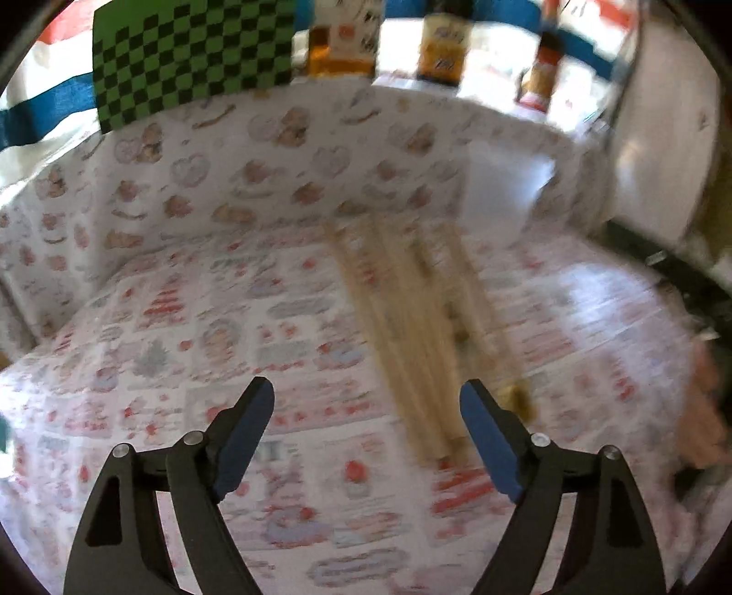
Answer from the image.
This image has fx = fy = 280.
[request] dist the cup at (x=503, y=192) to the chopsticks at (x=411, y=330) in inches? Reply in plain English.
[reply] roughly 6.8 in
[request] From where this photo was taken, how far away is the chopsticks at (x=411, y=330) in inches? Reply in plain English.
[reply] The depth is 7.4 in.
[request] Tell me the distance from the viewpoint to the cup at (x=503, y=192). I need it in inches. Reply in plain English.
[reply] I'd estimate 9.4 in.
